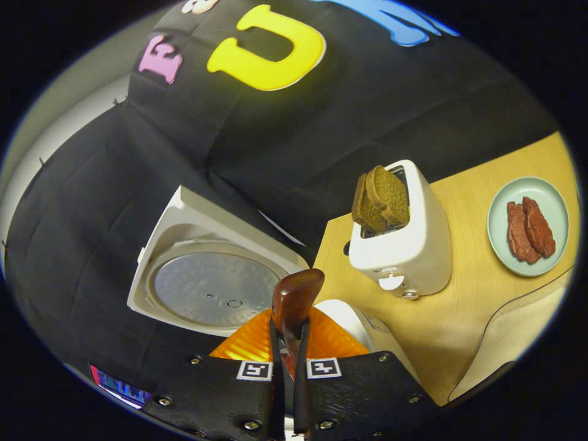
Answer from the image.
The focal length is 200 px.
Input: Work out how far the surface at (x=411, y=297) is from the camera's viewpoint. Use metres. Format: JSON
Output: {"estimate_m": 0.265}
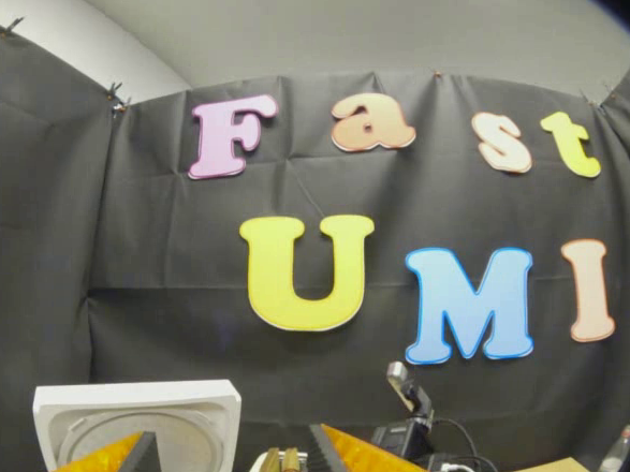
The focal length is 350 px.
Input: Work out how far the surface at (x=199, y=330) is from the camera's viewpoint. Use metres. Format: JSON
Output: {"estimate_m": 0.854}
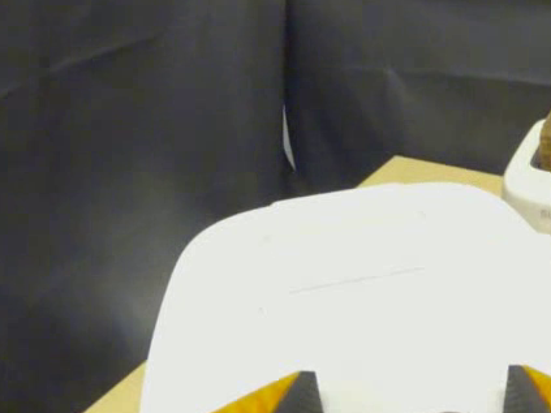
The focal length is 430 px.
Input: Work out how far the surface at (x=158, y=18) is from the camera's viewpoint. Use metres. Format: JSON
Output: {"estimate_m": 0.733}
